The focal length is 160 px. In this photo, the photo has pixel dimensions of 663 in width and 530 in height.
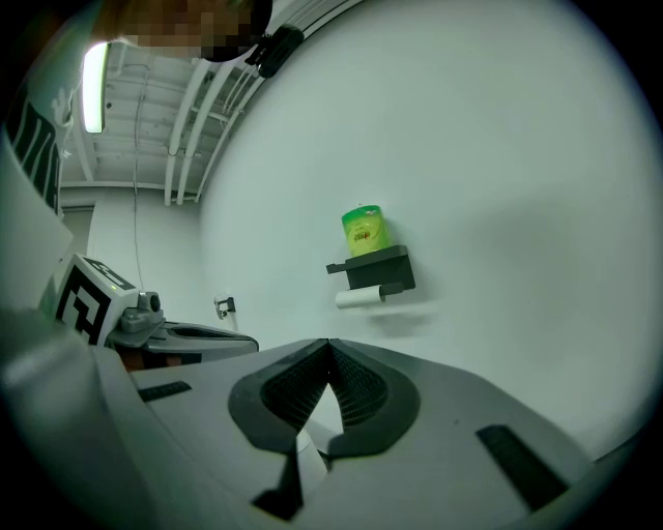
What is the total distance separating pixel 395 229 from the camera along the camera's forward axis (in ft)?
1.123

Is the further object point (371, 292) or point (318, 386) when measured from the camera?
point (371, 292)

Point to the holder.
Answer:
(381, 266)

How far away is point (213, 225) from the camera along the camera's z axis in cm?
123.8

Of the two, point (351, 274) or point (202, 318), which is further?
point (202, 318)

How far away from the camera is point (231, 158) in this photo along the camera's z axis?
1013mm

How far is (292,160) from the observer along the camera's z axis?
55.3 centimetres

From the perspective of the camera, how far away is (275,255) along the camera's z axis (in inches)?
24.99

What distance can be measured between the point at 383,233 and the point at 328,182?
0.266 m

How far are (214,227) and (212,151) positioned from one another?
978 millimetres

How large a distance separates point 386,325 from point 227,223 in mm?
1171

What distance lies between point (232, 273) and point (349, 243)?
3.095 ft

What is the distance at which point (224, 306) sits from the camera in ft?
3.321

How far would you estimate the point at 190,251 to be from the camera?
5.308 ft

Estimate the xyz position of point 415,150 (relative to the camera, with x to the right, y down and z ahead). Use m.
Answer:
(0.210, -0.262, 0.293)

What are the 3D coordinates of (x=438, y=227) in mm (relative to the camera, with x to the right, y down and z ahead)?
(234, -72, 283)

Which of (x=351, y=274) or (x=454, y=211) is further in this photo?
(x=351, y=274)

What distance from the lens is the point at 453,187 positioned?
255mm
